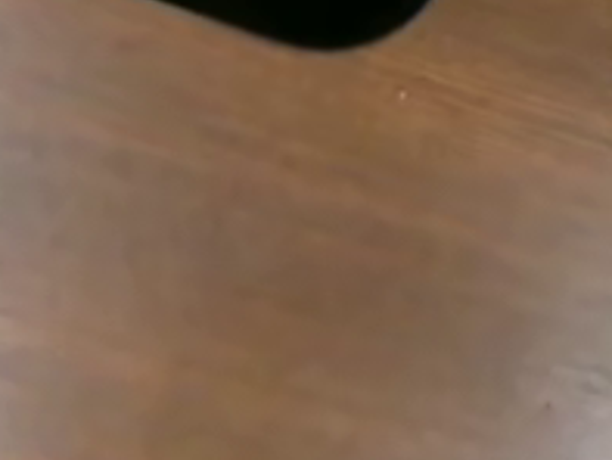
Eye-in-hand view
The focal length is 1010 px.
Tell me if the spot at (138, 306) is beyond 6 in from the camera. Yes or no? yes
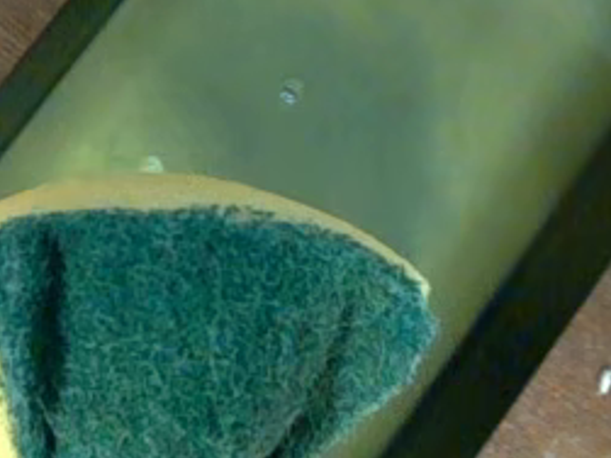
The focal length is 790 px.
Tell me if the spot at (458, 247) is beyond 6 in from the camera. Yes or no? yes
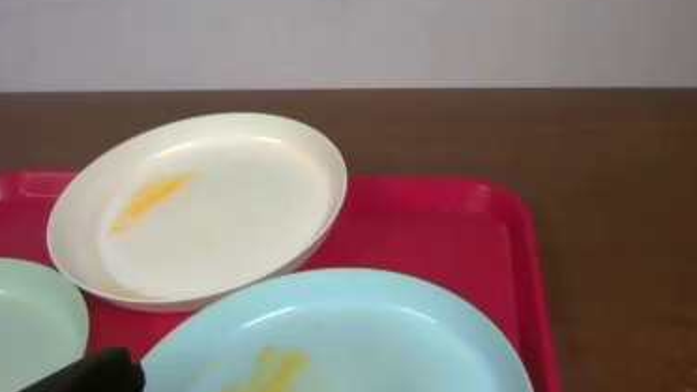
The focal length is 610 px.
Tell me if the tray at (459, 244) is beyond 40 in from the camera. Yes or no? no
